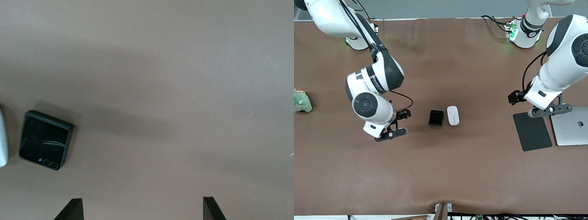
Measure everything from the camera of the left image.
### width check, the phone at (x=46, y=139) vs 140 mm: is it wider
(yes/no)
no

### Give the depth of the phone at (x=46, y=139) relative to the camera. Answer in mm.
316

